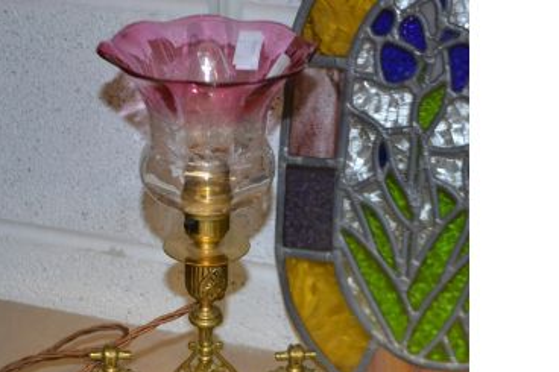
- Wider than 8 cm? I mean the cranberry glass lamp shade @ column 207, row 99. Yes or no?
- Yes.
- How big is the frilled shade rim @ column 211, row 29 along its longest side? (in centimetres) Round it.
- ~15 cm.
- Estimate the camera's range to the frilled shade rim @ column 211, row 29. (in centimetres) Round it.
- ~134 cm.
- Could you estimate how far the cranberry glass lamp shade @ column 207, row 99 is from the camera? (in centimetres) Round it.
- ~126 cm.
